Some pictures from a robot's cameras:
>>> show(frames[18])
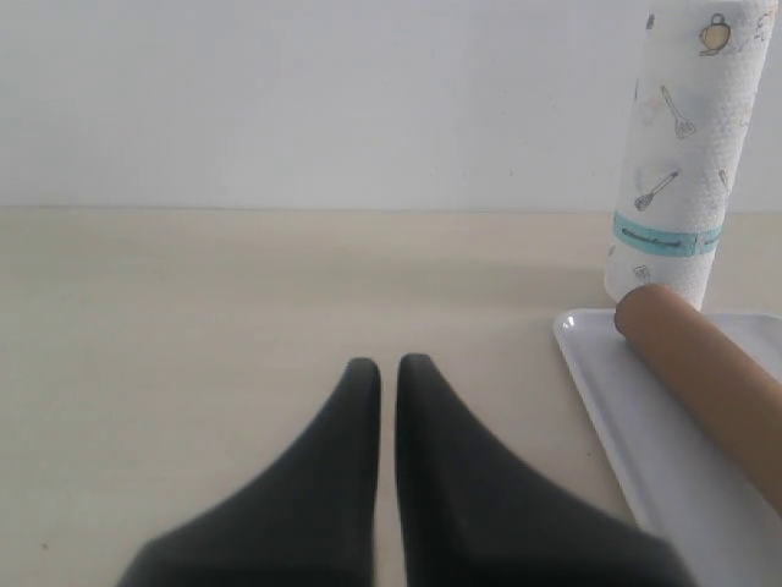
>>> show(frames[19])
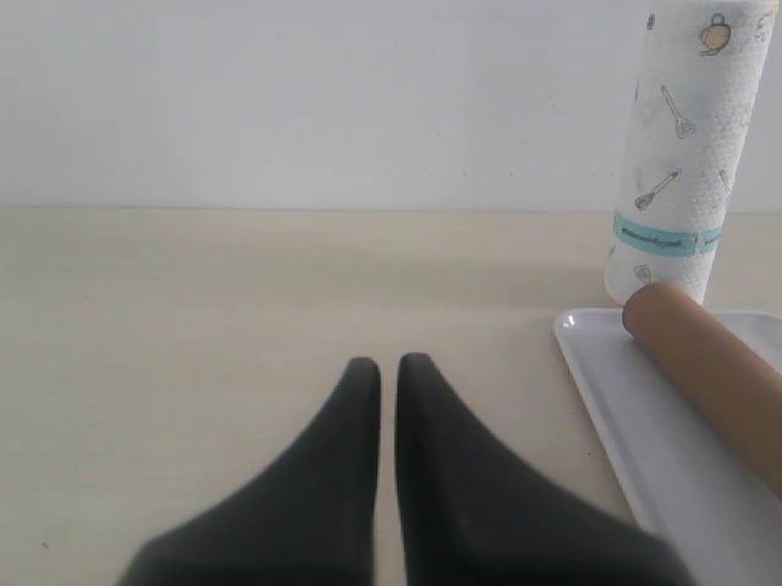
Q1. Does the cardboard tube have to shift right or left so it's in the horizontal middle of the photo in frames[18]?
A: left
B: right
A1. A

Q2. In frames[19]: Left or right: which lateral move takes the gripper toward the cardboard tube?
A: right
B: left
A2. A

